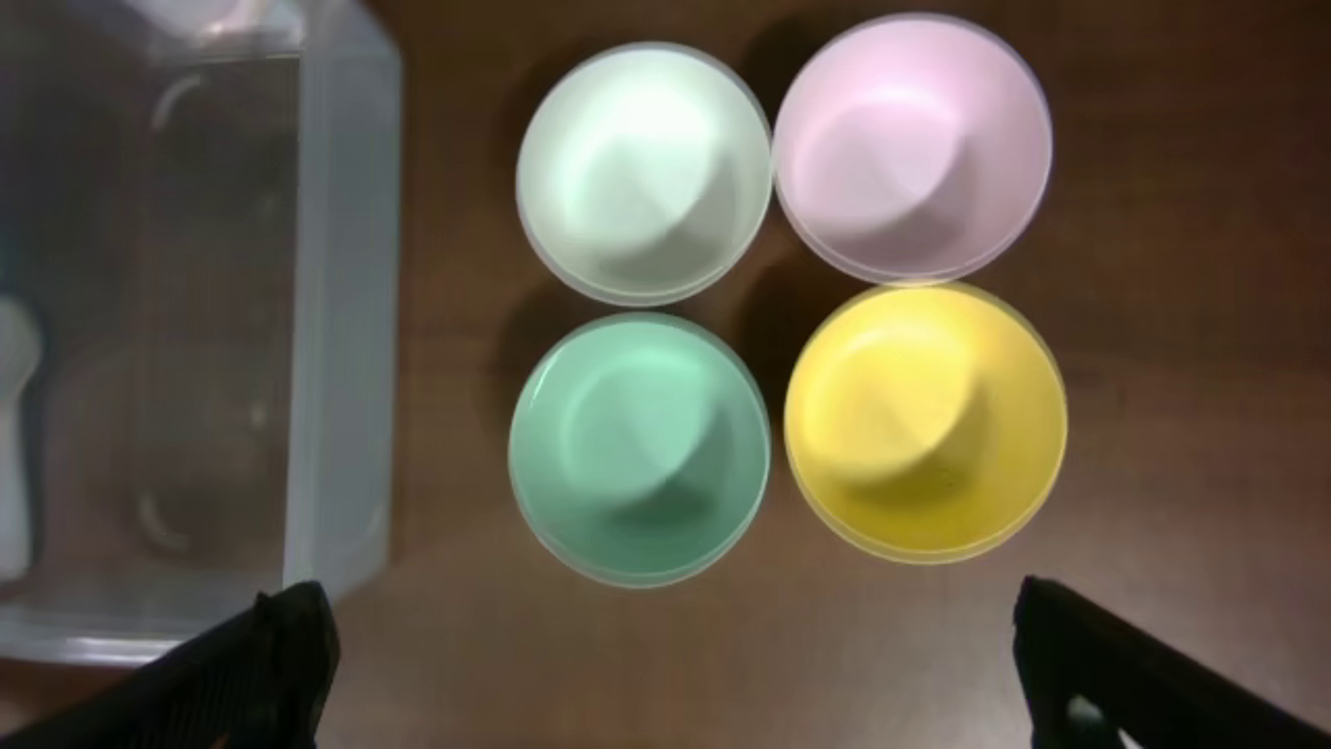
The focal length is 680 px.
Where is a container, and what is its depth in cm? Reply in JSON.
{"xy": [639, 444], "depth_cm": 35.3}
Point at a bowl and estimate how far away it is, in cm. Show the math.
Pixel: (645, 159)
Opposite edges: (518, 174), (770, 174)
Span in pixels = 770 - 518 = 252 px
Physical span ≈ 12.1 cm
Distance = focal length × physical span / span in pixels = 680 × 12.1 / 252 = 32.7 cm
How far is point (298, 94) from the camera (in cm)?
39.0
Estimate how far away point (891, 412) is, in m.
0.338
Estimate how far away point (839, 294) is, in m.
0.346
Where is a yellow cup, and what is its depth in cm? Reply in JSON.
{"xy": [926, 402], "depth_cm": 33.7}
